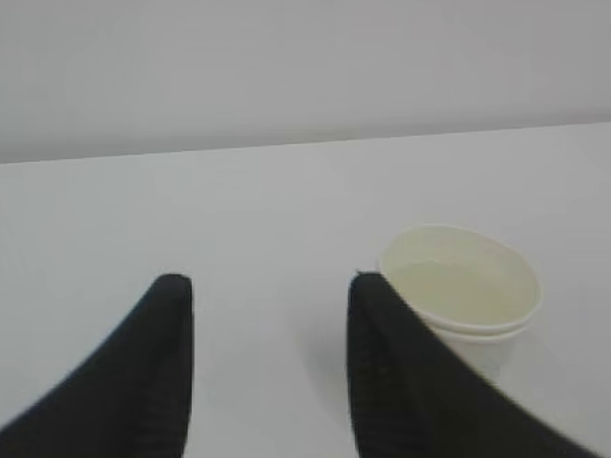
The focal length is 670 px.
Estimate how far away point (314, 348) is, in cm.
36.9
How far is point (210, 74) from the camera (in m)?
0.54
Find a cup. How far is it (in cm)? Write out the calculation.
Position in the image: (463, 294)
Edge pixels: (413, 228), (517, 333)
Size in the image = √((517 - 413)² + (333 - 228)²) = 148 px
Physical size ≈ 6.9 cm
Depth = focal length × physical size / size in the image = 670 × 6.9 / 148 = 31.2 cm
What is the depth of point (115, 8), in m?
0.49
